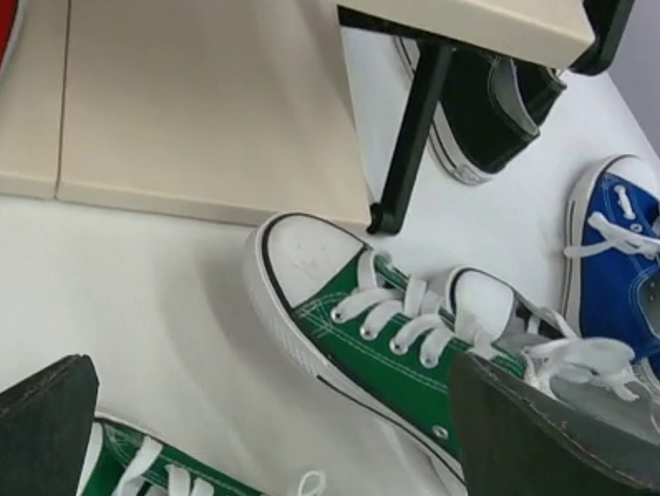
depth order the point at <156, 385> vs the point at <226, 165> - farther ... The point at <226, 165>
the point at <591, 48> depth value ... 35.7 centimetres
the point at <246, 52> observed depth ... 51.6 centimetres
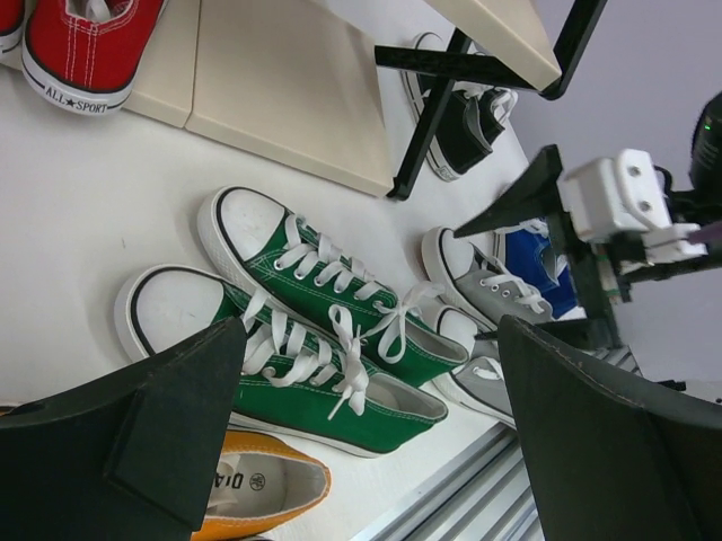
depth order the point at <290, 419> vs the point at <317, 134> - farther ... The point at <317, 134>
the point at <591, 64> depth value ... 79.6 centimetres
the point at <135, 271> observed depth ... 32.0 centimetres
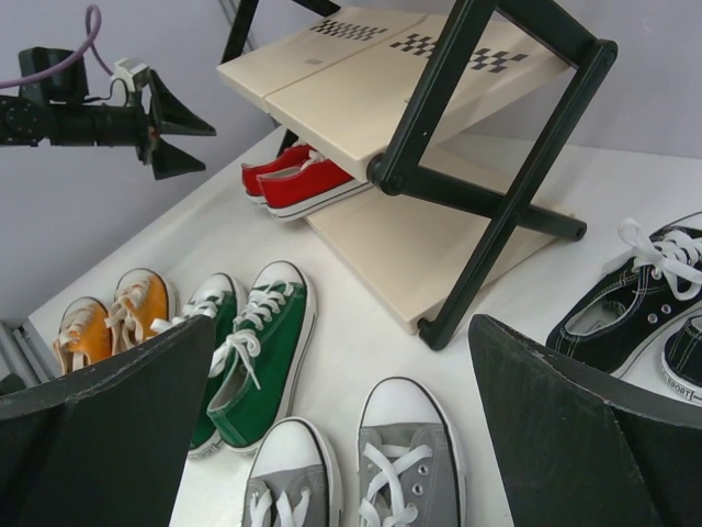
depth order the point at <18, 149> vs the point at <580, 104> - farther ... The point at <18, 149>
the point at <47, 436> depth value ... 6.7 centimetres
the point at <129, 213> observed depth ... 88.9 centimetres
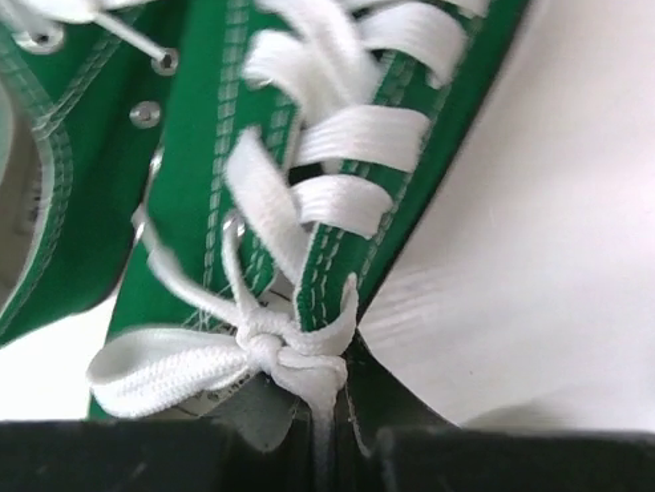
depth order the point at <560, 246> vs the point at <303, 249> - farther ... The point at <560, 246>
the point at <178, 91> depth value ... 12.9 centimetres
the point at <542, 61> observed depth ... 19.3 centimetres
